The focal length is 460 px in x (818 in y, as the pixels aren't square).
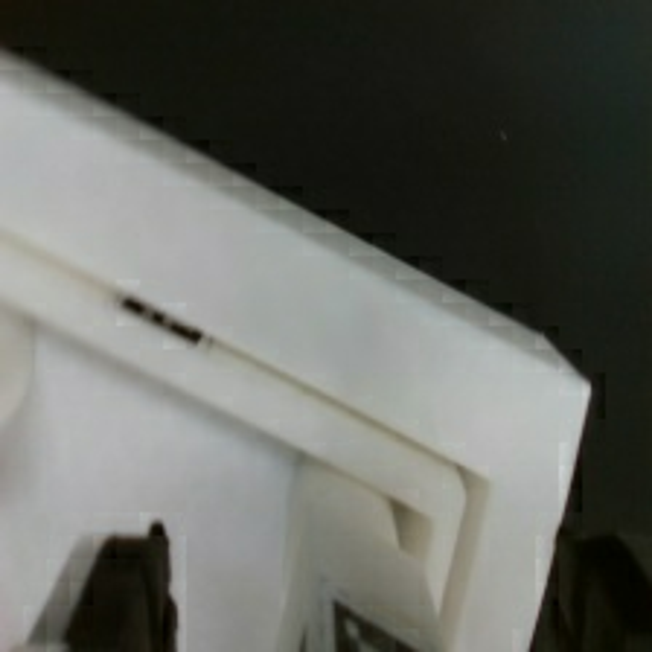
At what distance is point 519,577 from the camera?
12.1 centimetres

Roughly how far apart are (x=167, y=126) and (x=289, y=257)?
0.163ft

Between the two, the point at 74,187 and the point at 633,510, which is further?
the point at 633,510

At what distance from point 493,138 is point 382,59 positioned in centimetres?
3.5

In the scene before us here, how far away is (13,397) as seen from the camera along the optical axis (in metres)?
0.140

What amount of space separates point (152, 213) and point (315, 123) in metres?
0.049

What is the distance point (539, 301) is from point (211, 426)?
0.338ft

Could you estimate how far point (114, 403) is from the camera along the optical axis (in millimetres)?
141

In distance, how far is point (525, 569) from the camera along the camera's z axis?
12.0 centimetres

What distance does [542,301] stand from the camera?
14.0 centimetres

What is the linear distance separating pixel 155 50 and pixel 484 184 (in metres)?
0.097

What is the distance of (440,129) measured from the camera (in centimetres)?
13.4

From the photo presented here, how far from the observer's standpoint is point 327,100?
0.132m

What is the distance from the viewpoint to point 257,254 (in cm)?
10.9

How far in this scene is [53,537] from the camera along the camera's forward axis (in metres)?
0.147

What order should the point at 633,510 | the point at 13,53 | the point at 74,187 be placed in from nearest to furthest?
the point at 74,187
the point at 13,53
the point at 633,510

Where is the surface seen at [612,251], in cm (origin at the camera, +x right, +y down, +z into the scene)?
(8.5, -1.2, 13.9)

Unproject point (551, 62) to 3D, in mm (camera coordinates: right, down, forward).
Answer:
(63, -41, 131)

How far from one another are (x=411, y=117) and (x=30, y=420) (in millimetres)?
127

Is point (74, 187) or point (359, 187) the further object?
point (359, 187)

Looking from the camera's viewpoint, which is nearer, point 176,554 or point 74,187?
point 74,187

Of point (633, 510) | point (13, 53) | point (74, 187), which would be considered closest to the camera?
point (74, 187)

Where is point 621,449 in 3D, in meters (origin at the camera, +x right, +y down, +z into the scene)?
(0.093, 0.023, 0.147)
